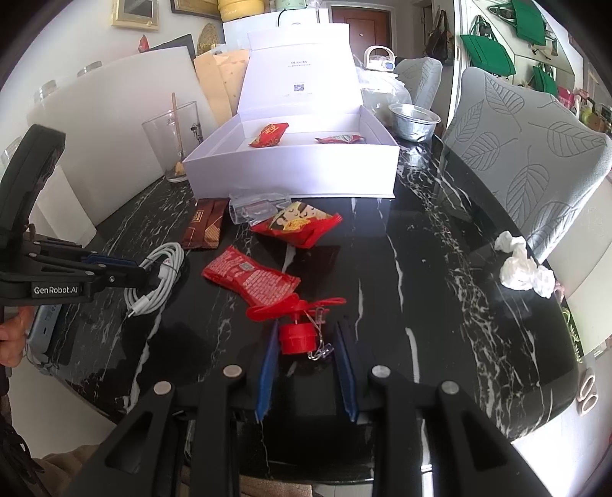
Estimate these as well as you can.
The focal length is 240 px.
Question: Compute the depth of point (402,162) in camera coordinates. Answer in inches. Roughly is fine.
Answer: About 11 in from the camera.

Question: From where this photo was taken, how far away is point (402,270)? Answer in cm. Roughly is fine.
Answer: Estimated at 17 cm.

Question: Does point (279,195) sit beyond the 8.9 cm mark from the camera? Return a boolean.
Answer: true

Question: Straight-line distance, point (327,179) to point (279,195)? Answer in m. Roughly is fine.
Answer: Roughly 0.05 m in a straight line.

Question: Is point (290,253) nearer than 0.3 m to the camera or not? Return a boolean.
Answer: true

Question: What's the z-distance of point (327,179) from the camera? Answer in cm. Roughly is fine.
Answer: Maybe 22 cm.

